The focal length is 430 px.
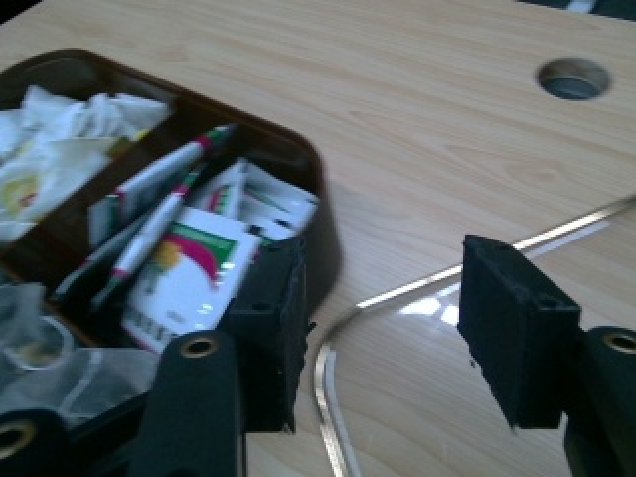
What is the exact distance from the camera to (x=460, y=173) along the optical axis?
260 millimetres

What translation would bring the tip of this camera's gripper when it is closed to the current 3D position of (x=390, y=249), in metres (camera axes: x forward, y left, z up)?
(0.127, -0.024, 0.000)

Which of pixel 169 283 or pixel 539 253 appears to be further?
pixel 539 253

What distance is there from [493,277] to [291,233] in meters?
0.13

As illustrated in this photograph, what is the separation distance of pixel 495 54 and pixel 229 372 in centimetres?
33.5

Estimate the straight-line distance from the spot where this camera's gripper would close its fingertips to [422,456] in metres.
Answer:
0.11

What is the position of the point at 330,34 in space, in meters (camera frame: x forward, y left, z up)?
(0.370, -0.012, 0.175)

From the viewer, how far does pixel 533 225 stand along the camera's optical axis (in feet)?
0.76

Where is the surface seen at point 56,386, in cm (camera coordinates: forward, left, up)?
(16.6, 9.7, -5.5)

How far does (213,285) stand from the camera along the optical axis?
185 millimetres

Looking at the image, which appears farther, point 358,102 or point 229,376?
point 358,102

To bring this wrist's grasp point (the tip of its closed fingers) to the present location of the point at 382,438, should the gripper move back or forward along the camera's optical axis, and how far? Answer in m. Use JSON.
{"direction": "forward", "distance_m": 0.074}

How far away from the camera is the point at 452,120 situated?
0.944ft

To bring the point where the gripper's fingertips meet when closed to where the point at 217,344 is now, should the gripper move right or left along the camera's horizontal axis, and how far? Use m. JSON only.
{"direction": "left", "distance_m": 0.033}

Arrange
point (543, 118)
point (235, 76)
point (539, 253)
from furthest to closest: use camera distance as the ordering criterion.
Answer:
point (235, 76)
point (543, 118)
point (539, 253)

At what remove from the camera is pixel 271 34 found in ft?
1.27

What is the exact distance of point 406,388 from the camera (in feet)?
0.64

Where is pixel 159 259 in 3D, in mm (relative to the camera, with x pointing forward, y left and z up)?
(207, 73, -10)

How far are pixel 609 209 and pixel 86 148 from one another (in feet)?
0.97

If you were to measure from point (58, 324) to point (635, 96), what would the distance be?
0.35 metres

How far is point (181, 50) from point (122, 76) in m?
0.14

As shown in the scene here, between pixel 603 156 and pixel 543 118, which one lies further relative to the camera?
pixel 543 118

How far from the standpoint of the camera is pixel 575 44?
1.016 ft

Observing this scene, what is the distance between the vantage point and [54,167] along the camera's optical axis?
0.25 meters

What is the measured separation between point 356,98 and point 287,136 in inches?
4.91

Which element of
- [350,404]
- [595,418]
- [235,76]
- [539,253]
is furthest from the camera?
[235,76]

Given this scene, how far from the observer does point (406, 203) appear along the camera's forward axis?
0.25 metres
